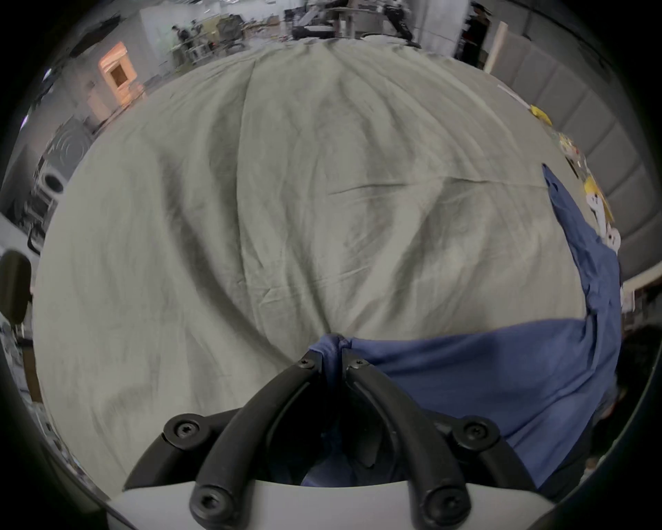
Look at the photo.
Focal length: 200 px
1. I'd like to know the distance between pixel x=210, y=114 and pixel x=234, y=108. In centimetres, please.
3.2
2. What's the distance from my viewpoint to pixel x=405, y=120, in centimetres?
14.5
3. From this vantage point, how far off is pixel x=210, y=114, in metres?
0.150
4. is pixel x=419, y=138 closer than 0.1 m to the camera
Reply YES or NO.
NO
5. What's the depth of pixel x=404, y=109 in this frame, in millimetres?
153
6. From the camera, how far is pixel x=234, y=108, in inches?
6.0
